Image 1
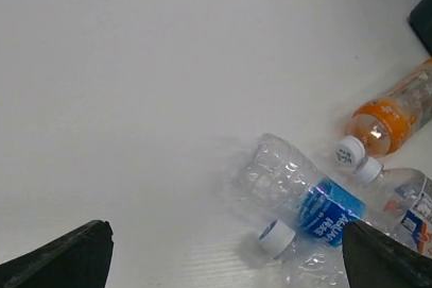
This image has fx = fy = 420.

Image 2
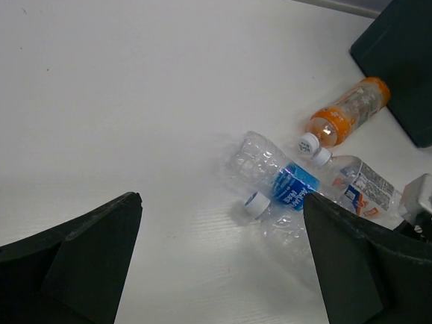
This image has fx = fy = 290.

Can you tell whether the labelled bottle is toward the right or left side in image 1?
right
